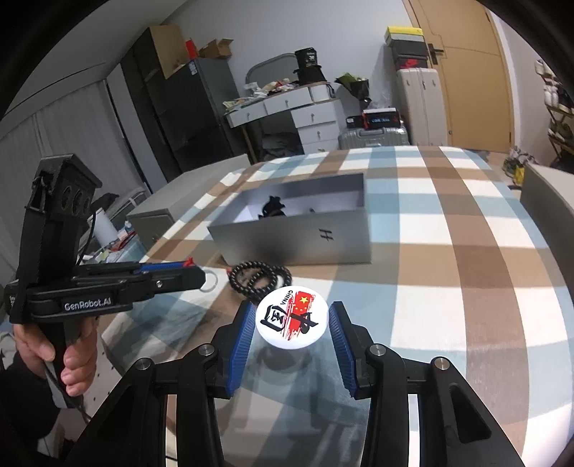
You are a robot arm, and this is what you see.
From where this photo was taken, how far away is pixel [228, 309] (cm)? Roughly 22.2cm.
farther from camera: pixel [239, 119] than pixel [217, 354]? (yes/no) yes
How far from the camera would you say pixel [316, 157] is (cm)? Depth: 57.8cm.
